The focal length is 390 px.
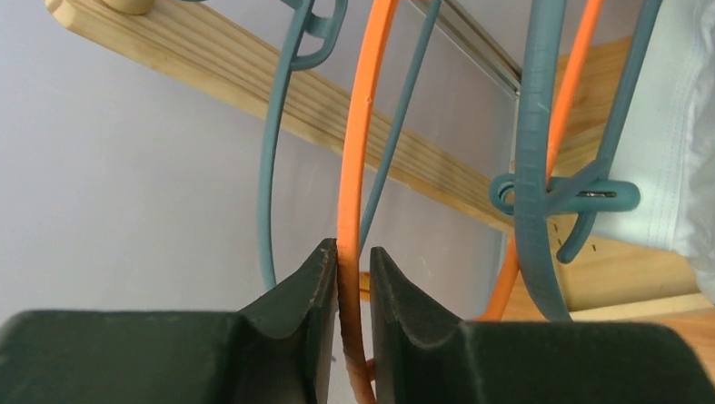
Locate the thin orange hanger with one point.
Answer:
(357,160)

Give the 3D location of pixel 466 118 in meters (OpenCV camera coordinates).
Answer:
(0.168, -0.128, 0.603)

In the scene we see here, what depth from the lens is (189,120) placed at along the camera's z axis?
0.329m

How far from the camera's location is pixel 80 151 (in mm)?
278

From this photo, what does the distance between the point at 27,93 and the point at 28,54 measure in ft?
0.089

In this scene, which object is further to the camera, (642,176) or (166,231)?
(166,231)

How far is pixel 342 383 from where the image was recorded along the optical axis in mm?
432

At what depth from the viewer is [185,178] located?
12.83 inches

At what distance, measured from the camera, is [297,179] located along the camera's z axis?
0.399 metres

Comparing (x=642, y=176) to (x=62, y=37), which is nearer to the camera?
(x=642, y=176)

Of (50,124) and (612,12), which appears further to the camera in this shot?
(612,12)

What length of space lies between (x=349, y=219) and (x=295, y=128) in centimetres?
14.2

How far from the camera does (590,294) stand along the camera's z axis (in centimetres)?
49.5

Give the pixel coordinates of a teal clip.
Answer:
(590, 194)

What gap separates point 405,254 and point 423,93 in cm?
22.1

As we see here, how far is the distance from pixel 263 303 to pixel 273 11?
37.8 cm

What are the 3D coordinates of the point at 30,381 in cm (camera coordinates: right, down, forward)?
(-2.6, 1.4, 3.1)

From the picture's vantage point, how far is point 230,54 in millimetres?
216

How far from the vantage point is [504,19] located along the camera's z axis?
57.9 centimetres
